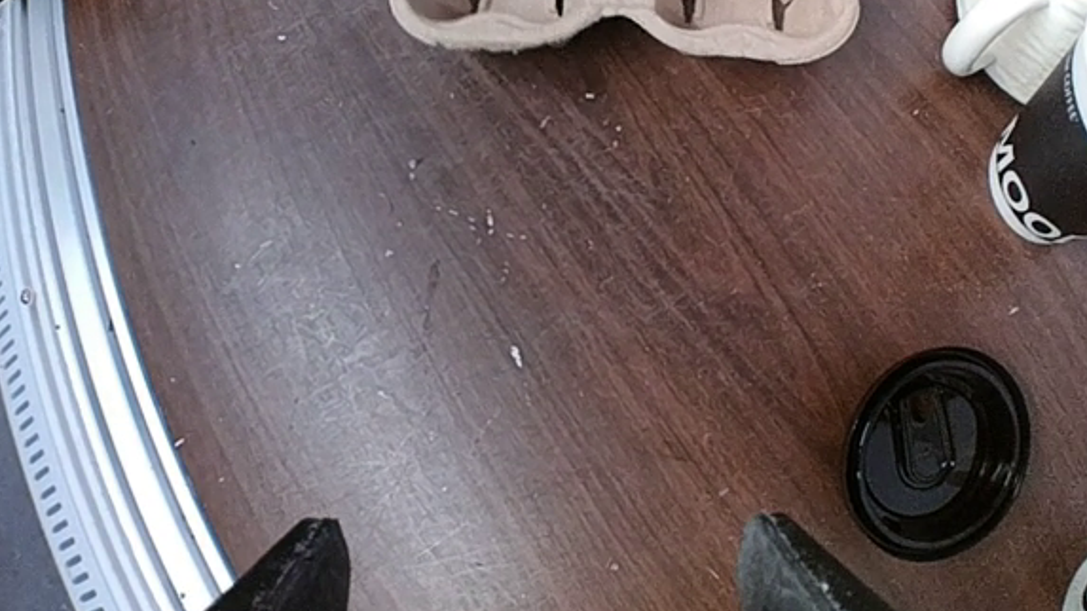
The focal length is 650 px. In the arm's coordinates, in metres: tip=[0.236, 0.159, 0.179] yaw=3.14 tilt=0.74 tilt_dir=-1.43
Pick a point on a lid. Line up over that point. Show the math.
Lid: pixel (938, 441)
Going straight down, the gripper lands at: (597, 472)
Offset right in the image ≈ 0.148 m
Offset up in the image ≈ -0.001 m
Image right, in the arm's axes = (cos(yaw), sin(yaw)) = (cos(3.14), sin(3.14)) = (-1.000, 0.002)
Image up, in the arm's axes = (-sin(yaw), cos(yaw)) = (-0.002, -1.000)
Move = offset right * image right + offset up * image up = 0.148 * (-1.000, 0.002) + (-0.001) * (-0.002, -1.000) = (-0.148, 0.001) m
Goal = tip + move = (0.236, 0.159) + (-0.148, 0.001) = (0.088, 0.160) m
Length of the move = sqrt((-0.148)^2 + 0.001^2) = 0.148 m
Lined up already (within 0.02 m)? 0.148 >= 0.02, so no
